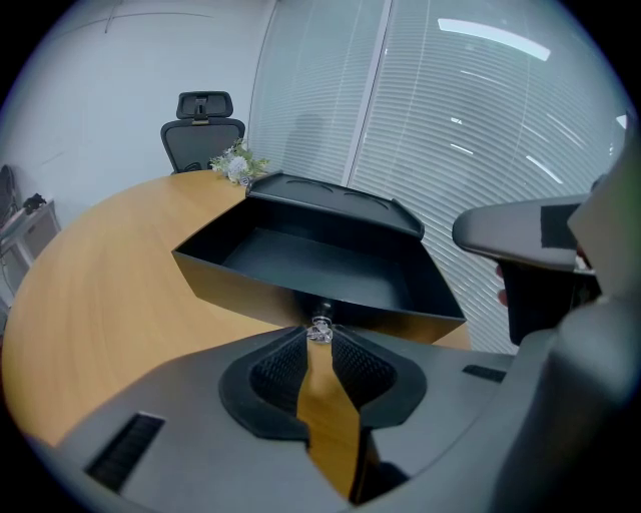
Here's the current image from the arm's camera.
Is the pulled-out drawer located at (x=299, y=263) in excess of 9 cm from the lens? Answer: yes
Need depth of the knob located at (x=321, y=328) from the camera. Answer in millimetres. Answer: 102 mm
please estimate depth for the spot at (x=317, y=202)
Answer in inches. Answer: 7.2 in
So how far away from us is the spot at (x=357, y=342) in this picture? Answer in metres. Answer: 0.074 m
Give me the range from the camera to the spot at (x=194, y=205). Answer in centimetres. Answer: 25.8 cm
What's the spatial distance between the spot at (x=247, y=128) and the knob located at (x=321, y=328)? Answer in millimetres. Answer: 1671 mm
